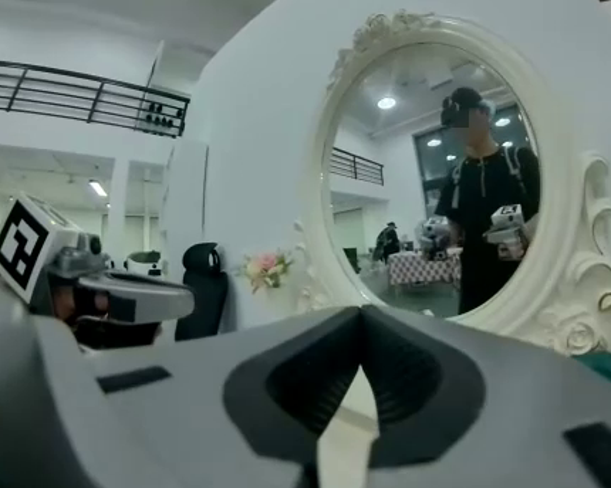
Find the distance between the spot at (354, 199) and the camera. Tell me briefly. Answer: 18.8 in from the camera.
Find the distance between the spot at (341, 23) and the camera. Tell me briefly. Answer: 16.8 in from the camera.
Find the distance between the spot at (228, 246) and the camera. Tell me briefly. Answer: 41.6 in from the camera.
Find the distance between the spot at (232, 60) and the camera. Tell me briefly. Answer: 50.4 in from the camera.
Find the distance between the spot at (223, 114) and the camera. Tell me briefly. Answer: 47.7 in from the camera.
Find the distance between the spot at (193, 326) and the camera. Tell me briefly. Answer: 43.5 in from the camera.
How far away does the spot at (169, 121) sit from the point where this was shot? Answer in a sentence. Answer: Its depth is about 126.5 in.
